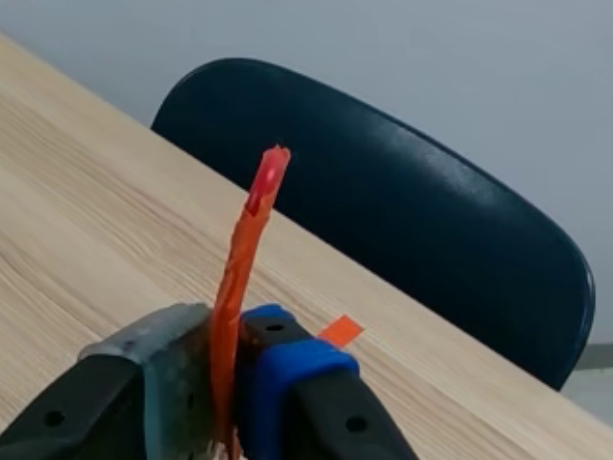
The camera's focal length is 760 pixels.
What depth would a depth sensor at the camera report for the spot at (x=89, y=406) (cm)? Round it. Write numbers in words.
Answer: nine centimetres
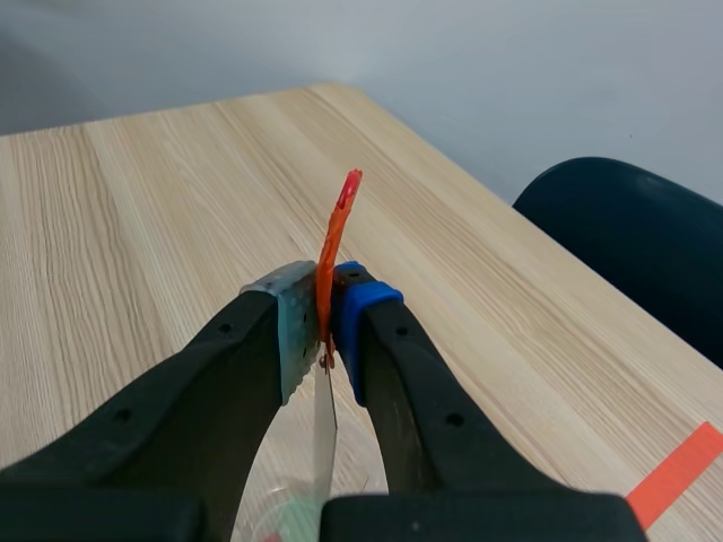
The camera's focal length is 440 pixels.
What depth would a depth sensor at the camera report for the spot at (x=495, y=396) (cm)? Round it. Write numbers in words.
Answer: thirty-four centimetres
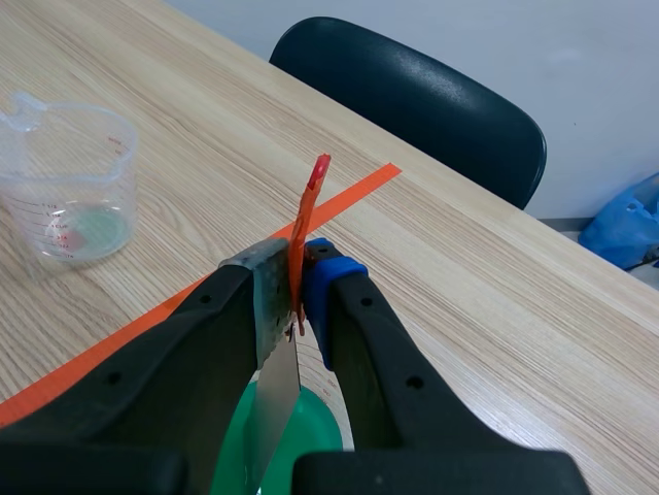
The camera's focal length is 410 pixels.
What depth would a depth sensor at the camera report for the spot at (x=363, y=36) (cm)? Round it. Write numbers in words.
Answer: fifty-nine centimetres
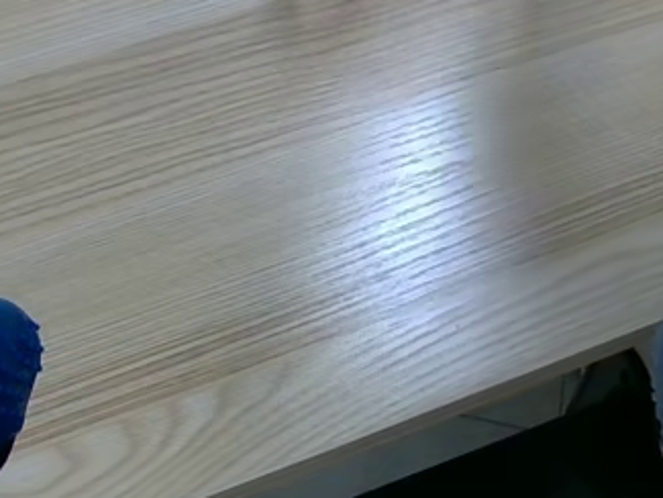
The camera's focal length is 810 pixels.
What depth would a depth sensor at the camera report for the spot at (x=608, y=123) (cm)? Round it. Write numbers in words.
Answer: thirty-two centimetres
